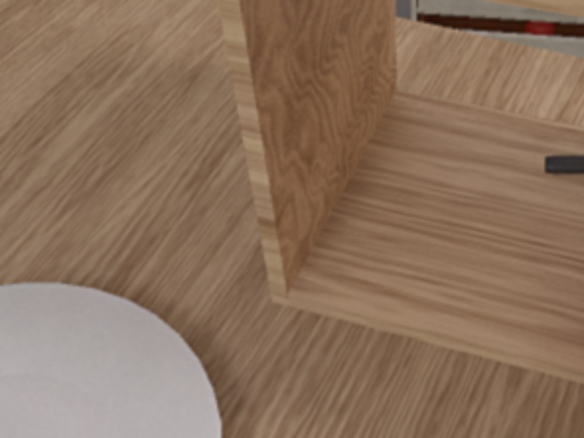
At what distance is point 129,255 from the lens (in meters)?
0.593

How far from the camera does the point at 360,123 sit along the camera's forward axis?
60.2 cm

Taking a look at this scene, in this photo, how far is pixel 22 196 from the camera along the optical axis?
0.641 m

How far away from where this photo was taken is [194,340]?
1.774 feet

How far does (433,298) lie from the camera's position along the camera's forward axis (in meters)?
0.530

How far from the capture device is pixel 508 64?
69.5 centimetres
